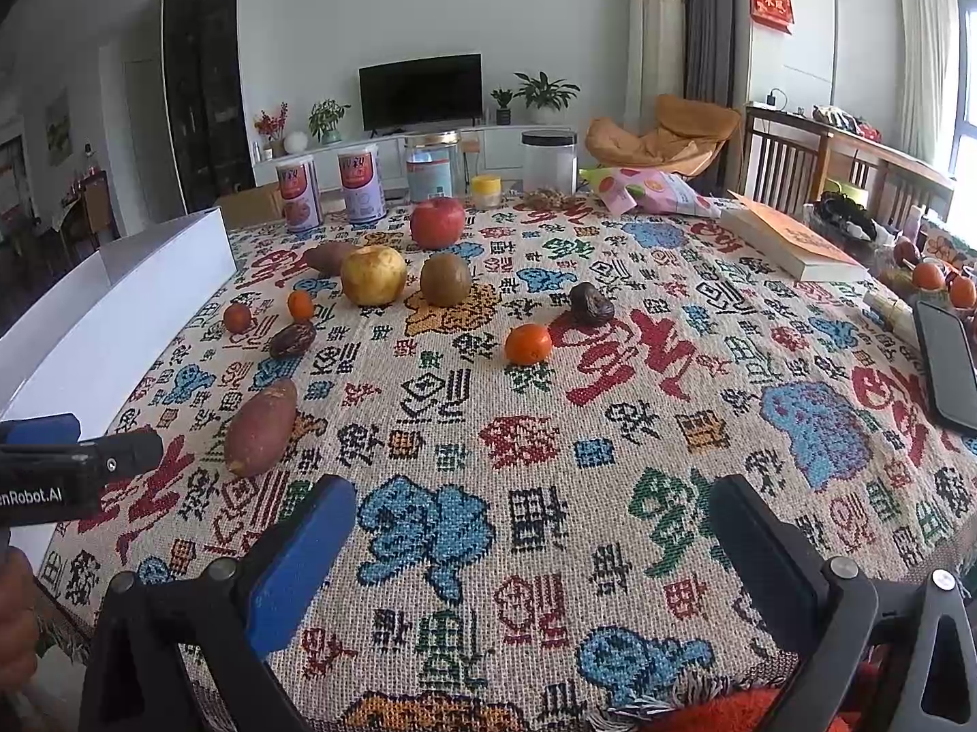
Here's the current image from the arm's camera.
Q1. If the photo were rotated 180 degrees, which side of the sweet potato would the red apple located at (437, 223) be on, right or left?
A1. Left.

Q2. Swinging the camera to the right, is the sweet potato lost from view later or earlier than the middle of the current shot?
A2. Earlier.

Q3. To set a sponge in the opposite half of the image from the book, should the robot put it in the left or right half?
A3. Left.

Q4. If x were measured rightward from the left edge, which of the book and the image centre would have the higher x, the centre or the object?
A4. The object.

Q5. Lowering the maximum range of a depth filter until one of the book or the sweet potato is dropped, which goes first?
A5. The book.

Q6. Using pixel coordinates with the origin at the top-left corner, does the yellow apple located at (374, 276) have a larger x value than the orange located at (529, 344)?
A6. No.

